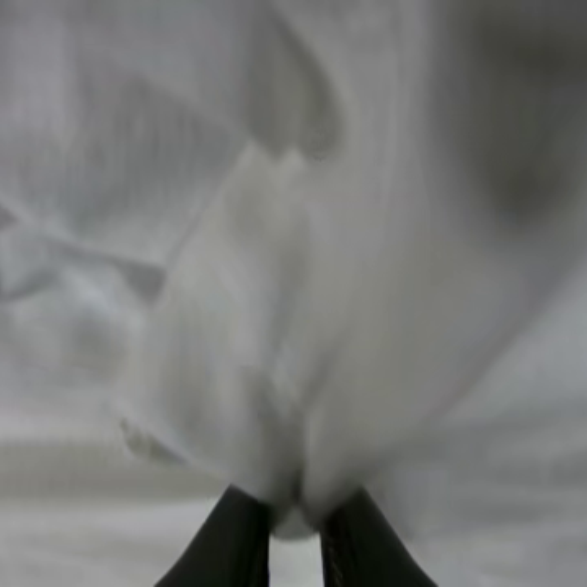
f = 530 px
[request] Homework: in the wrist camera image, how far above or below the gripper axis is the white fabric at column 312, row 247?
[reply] Looks like 4.2 centimeters up.
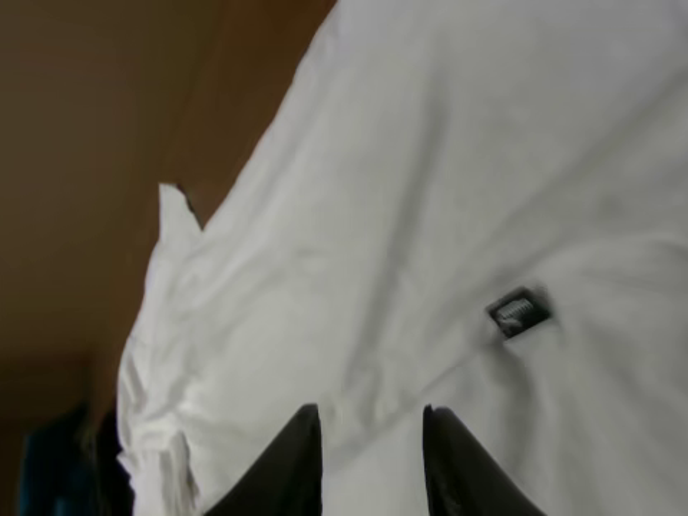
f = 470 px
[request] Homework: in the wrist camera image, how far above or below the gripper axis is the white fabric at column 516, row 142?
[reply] Looks like 4.1 centimeters up.
